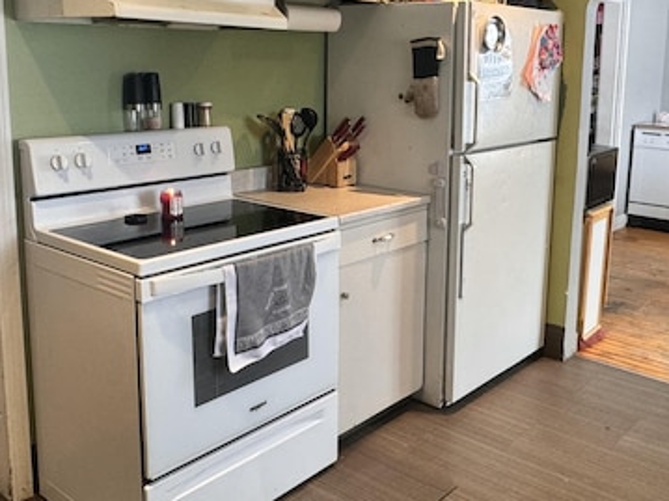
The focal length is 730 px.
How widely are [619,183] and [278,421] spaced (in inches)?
190

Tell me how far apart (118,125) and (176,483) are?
3.85ft

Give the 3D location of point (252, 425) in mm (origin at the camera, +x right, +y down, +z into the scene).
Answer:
(-248, 539, 2379)

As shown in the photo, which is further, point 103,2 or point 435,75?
point 435,75

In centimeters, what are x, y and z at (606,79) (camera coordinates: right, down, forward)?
(228, -143, 582)

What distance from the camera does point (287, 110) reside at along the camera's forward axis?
9.67ft

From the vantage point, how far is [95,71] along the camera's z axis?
244 centimetres

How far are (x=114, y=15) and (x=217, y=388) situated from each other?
3.60 ft

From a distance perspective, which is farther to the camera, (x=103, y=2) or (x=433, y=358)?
(x=433, y=358)

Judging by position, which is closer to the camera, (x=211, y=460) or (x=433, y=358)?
(x=211, y=460)

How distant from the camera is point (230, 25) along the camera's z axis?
2.33m

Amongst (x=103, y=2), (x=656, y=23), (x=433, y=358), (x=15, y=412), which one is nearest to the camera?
(x=103, y=2)

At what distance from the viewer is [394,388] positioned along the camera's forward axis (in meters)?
2.99

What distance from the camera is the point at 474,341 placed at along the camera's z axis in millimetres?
3120

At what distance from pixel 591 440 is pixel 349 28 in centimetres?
194

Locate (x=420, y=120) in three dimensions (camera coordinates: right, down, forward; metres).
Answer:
(0.34, -0.52, 2.85)

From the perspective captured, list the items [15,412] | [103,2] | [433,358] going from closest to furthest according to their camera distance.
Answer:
[103,2] < [15,412] < [433,358]

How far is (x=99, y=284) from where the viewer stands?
2.11 meters

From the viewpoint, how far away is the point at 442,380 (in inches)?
121

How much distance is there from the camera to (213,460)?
2.29 m

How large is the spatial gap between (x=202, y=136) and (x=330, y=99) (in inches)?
27.4

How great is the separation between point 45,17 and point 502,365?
2.34m

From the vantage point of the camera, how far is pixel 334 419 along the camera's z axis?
2671 mm
